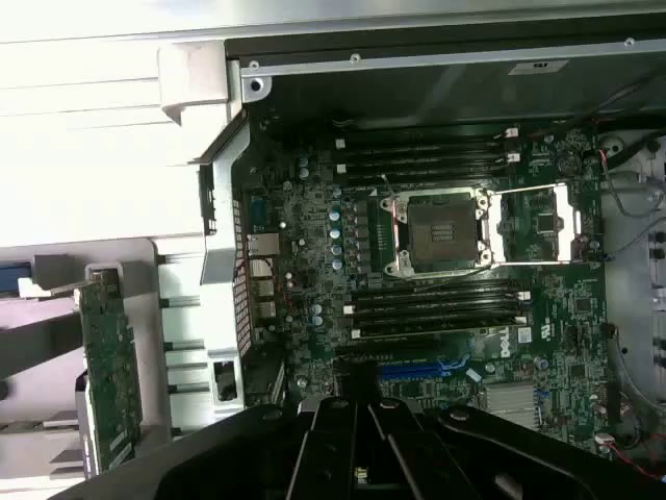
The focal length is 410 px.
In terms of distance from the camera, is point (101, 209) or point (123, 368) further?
point (101, 209)

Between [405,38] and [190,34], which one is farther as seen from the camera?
[190,34]

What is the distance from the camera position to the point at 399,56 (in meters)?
0.202

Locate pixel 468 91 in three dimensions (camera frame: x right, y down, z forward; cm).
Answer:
(9.3, -11.1, 27.7)

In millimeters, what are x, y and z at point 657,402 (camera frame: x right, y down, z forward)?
(292, 132, 364)

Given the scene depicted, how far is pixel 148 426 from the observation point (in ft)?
1.195

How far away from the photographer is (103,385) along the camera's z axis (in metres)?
0.301

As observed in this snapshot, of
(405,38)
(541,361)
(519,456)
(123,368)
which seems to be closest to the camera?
(519,456)

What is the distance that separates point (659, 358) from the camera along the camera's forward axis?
0.370 metres

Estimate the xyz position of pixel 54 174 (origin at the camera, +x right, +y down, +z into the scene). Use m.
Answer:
(-0.250, -0.073, 0.365)

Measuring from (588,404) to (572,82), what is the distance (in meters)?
0.272

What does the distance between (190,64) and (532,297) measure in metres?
0.317

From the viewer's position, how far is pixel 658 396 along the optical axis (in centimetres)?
36.5

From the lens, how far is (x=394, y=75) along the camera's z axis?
0.219m

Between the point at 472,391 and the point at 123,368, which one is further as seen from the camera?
the point at 472,391

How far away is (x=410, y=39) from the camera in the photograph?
200 millimetres

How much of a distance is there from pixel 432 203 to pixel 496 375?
0.527ft

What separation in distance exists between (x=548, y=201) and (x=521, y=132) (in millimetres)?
64

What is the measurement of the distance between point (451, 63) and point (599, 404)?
0.330m

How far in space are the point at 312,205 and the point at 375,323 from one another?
113 millimetres

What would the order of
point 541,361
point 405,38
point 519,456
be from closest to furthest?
point 519,456 → point 405,38 → point 541,361

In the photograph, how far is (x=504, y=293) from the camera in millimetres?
352

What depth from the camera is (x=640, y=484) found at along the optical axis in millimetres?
74
